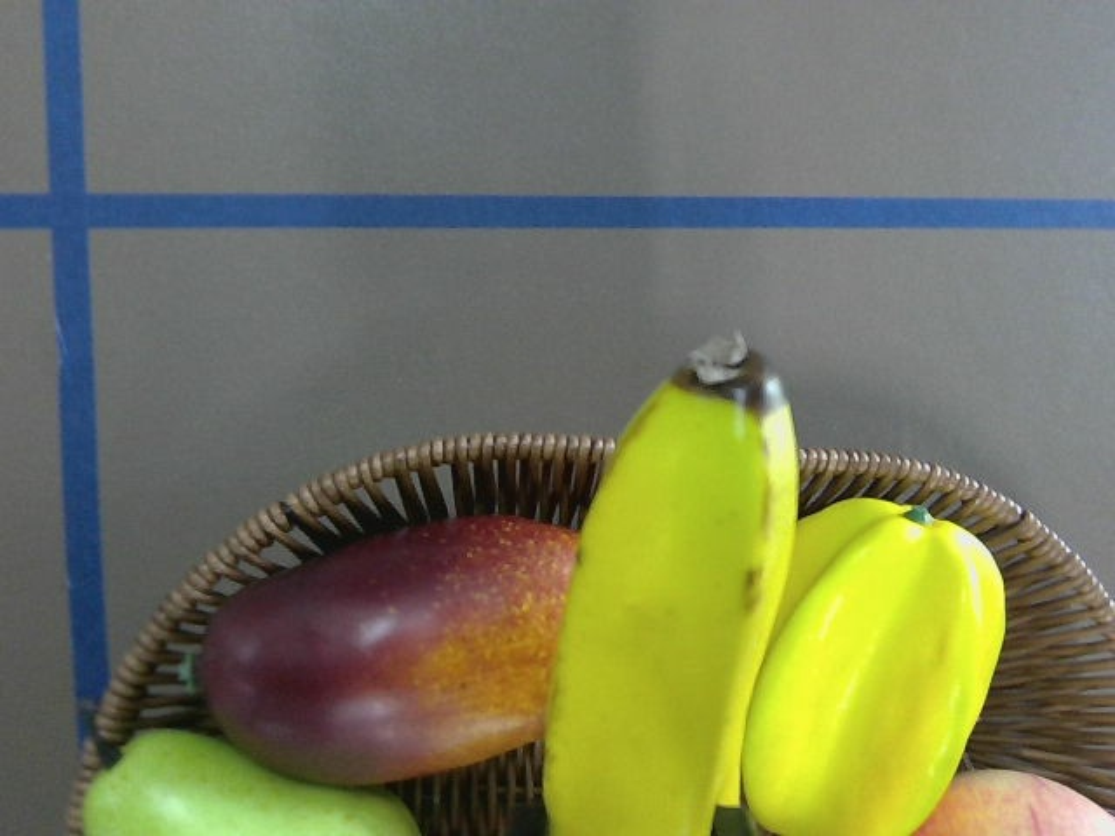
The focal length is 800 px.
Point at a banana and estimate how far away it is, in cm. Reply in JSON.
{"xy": [687, 535], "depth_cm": 11.4}
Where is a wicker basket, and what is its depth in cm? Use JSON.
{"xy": [1047, 721], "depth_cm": 26.0}
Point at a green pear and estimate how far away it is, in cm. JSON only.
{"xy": [180, 782], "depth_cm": 18.8}
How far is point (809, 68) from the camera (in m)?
0.267
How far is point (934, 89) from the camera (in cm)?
27.4
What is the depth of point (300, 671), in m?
0.185
